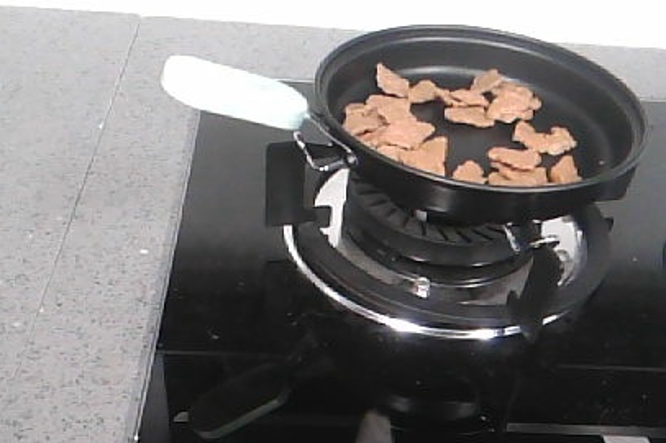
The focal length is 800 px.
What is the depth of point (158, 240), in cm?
44.5
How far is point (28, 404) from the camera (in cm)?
35.6
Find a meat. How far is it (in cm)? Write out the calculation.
Pixel: (556, 143)
Opposite edges: (512, 135), (576, 143)
Size in the image = √((576 − 512)² + (143 − 135)²) = 64 px
Actual size ≈ 3.3 cm
Depth = focal length × actual size ÷ size in the image = 800 × 3.3 ÷ 64 = 41.2 cm
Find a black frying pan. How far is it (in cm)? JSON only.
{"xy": [584, 99], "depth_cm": 43.3}
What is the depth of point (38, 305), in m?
0.400
